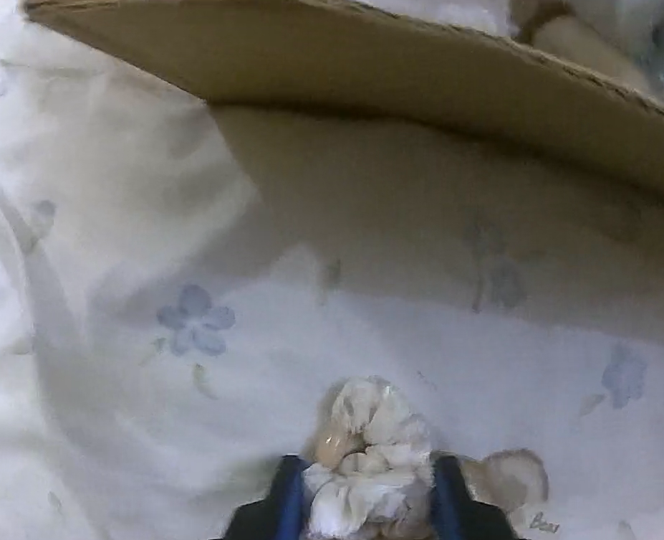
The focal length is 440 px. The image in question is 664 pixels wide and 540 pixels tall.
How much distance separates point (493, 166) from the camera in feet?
0.443

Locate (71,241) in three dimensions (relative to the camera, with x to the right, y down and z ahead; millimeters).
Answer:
(-85, -13, 127)

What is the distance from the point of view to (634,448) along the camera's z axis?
4.78 inches

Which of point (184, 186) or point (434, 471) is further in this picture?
point (184, 186)

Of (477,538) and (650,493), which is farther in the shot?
(650,493)

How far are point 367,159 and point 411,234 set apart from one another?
0.027 metres

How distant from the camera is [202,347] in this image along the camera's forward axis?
12.3 cm

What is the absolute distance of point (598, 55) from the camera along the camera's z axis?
0.098 m

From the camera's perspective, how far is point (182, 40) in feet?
0.219

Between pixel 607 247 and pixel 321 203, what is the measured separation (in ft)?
0.327

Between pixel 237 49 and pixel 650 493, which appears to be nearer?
pixel 237 49

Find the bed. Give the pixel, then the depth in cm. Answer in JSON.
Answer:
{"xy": [87, 295], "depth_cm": 12.4}

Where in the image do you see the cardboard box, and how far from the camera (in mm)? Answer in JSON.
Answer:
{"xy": [445, 72], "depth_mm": 67}

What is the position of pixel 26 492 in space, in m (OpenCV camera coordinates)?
(-0.109, 0.070, 0.112)

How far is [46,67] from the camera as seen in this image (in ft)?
0.451

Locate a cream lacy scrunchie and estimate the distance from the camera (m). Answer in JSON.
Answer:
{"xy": [370, 438], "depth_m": 0.114}

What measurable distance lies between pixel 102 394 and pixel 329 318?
0.075 m

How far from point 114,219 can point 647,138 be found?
14.0cm

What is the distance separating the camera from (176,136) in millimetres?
130

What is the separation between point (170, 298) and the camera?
0.125m
